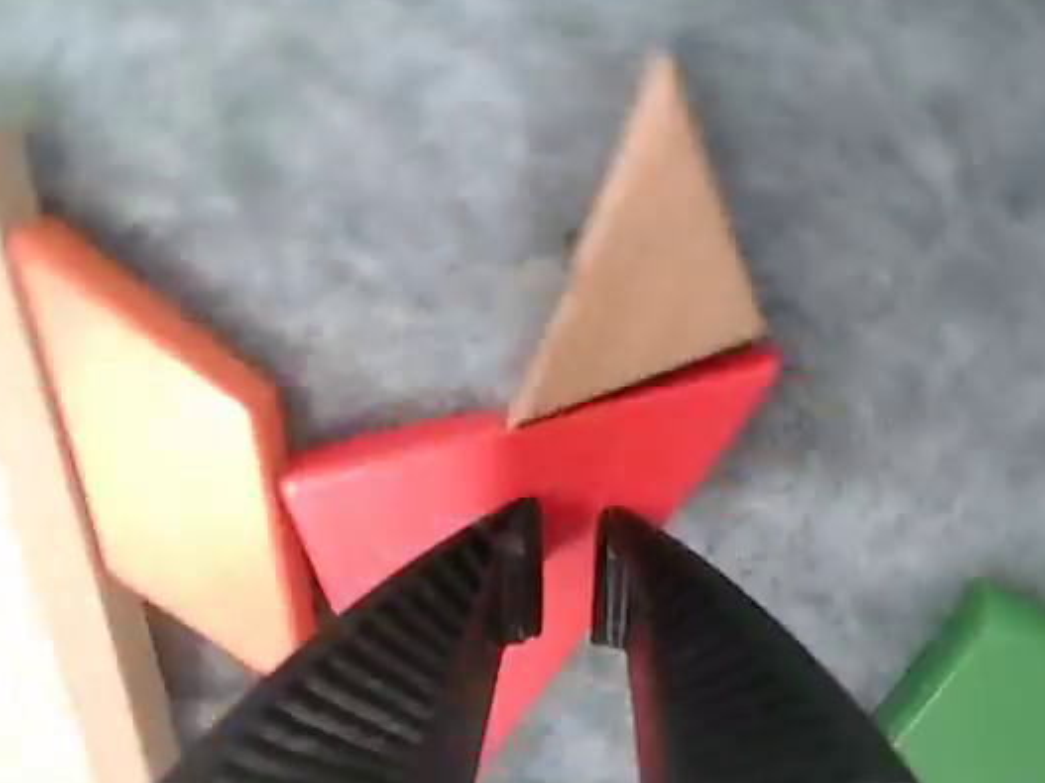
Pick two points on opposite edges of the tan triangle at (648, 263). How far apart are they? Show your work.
Real size ≈ 2.3 cm
Opposite edges: (580, 236), (760, 308)
Size in pixels = √((760 − 580)² + (308 − 236)²) = 194 px
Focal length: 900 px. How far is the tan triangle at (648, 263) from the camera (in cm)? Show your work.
Depth = focal length × real size / size in pixels = 900 × 2.3 / 194 = 10.7 cm
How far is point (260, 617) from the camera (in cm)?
12.8
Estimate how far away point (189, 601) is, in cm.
12.8
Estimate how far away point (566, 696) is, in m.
0.14
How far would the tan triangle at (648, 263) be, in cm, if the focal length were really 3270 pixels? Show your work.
Depth = focal length × real size / size in pixels = 3270 × 2.3 / 194 = 38.8 cm
